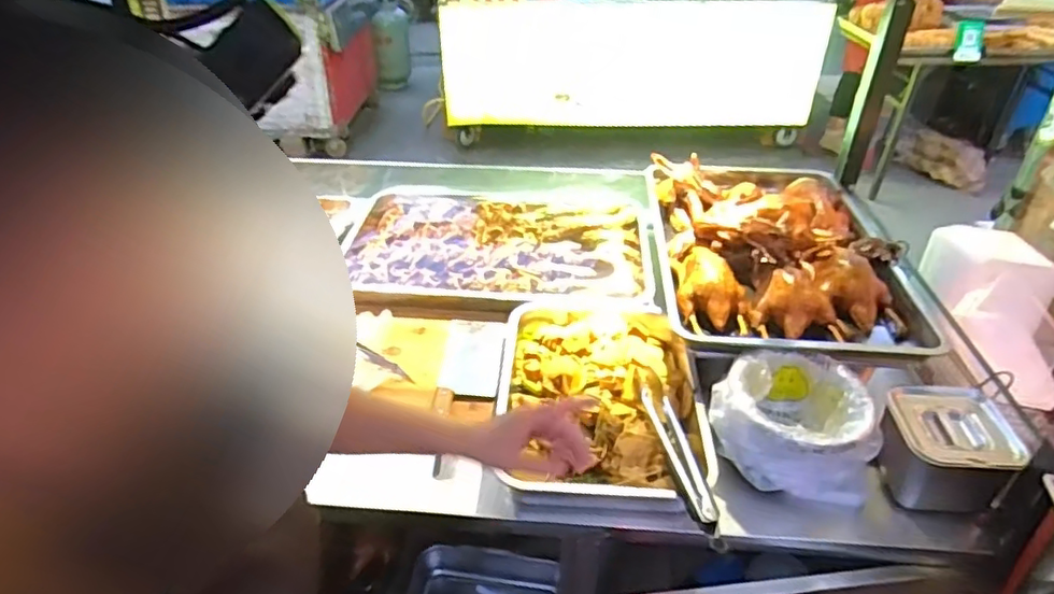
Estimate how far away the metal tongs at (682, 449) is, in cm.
85.3
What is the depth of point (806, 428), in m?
0.833
